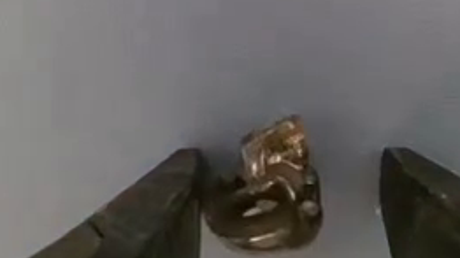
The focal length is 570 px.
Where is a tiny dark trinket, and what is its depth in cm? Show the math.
Pixel: (262, 200)
Edges: (244, 136), (276, 249)
Size in pixels = √((276 - 244)² + (249 - 136)²) = 117 px
Physical size ≈ 2.0 cm
Depth = focal length · physical size / size in pixels = 570 · 2.0 / 117 = 9.7 cm
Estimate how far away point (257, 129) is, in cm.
10.1
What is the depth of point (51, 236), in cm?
11.0
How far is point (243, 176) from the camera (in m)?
0.10
